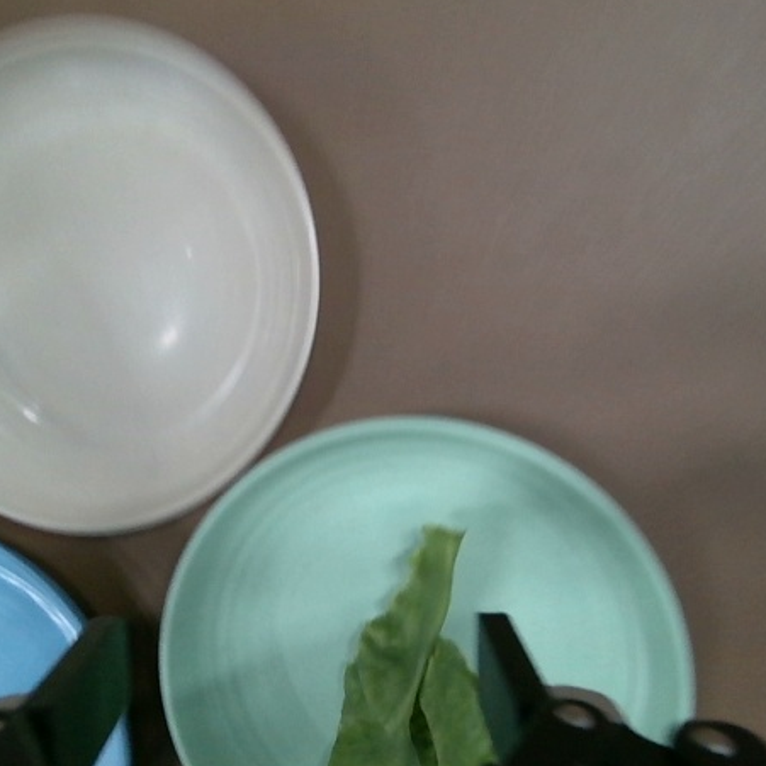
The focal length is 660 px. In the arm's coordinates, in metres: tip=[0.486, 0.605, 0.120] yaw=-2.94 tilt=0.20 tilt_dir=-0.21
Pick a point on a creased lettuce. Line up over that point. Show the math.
Creased lettuce: pixel (413, 736)
Spot straight below the gripper: (362, 529)
Error right in the picture ≈ 0.021 m
Error up in the picture ≈ -0.074 m
Picture right, in the arm's axes = (cos(yaw), sin(yaw)) = (cos(-2.94), sin(-2.94)) = (-0.980, -0.200)
Picture up, in the arm's axes = (-sin(yaw), cos(yaw)) = (0.200, -0.980)
Move = error right × picture right + error up × picture up = 0.021 × (-0.980, -0.200) + (-0.074) × (0.200, -0.980) = (-0.035, 0.068) m
Target = tip + move = (0.486, 0.605) + (-0.035, 0.068) = (0.451, 0.673) m
Length of the move = √((-0.035)² + 0.068²) = 0.076 m
Lined up already (within 0.02 m)? 0.076 ≥ 0.02, so no
